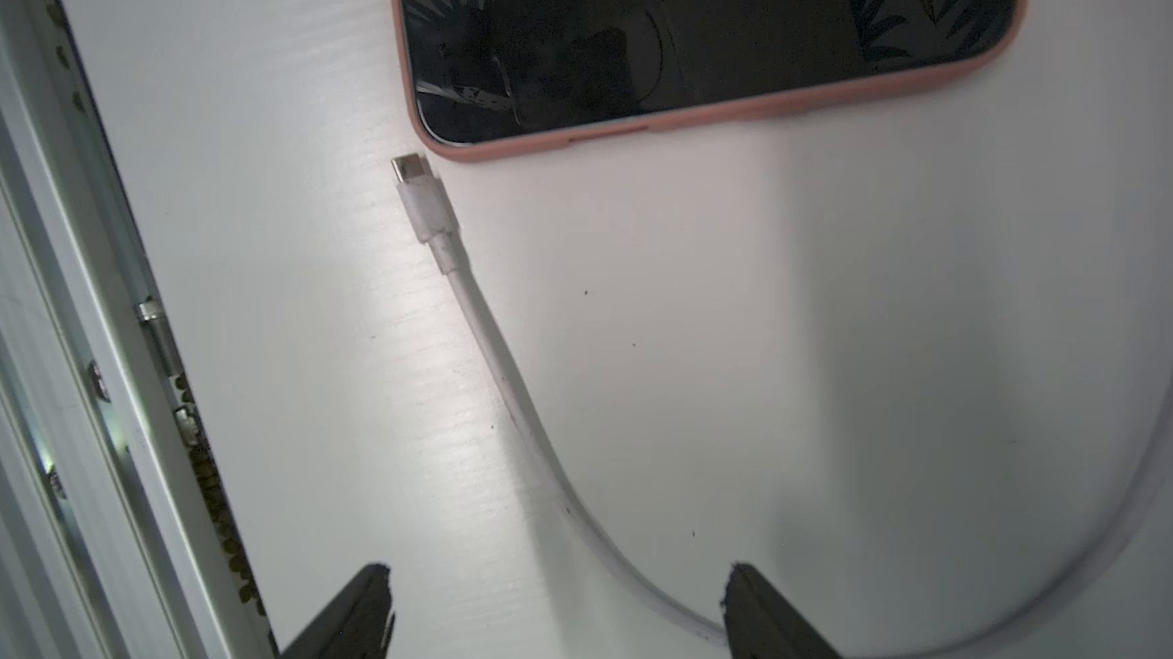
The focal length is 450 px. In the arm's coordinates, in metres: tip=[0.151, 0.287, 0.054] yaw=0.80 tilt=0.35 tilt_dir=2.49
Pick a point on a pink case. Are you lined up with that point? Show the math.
Pink case: pixel (918, 79)
Going straight down, the gripper lands at: (565, 484)
Gap right in the image ≈ 0.084 m
Gap up in the image ≈ 0.105 m
Image right, in the arm's axes = (cos(yaw), sin(yaw)) = (cos(0.80), sin(0.80)) = (0.697, 0.717)
Image up, in the arm's axes = (-sin(yaw), cos(yaw)) = (-0.717, 0.697)
Move = gap right × image right + gap up × image up = 0.084 × (0.697, 0.717) + 0.105 × (-0.717, 0.697) = (-0.017, 0.133) m
Goal = tip + move = (0.151, 0.287) + (-0.017, 0.133) = (0.134, 0.420) m
Distance to move = √((-0.017)² + 0.133²) = 0.134 m
Lined up (within 0.02 m)? 0.134 ≥ 0.02, so no
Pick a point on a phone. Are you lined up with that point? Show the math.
Phone: pixel (568, 37)
Going straight down, the gripper lands at: (565, 484)
Gap right in the image ≈ 0.000 m
Gap up in the image ≈ 0.117 m
Image right, in the arm's axes = (cos(yaw), sin(yaw)) = (cos(0.80), sin(0.80)) = (0.697, 0.717)
Image up, in the arm's axes = (-sin(yaw), cos(yaw)) = (-0.717, 0.697)
Move = gap right × image right + gap up × image up = 0.000 × (0.697, 0.717) + 0.117 × (-0.717, 0.697) = (-0.084, 0.082) m
Goal = tip + move = (0.151, 0.287) + (-0.084, 0.082) = (0.067, 0.369) m
Distance to move = √((-0.084)² + 0.082²) = 0.117 m
Lined up (within 0.02 m)? 0.117 ≥ 0.02, so no
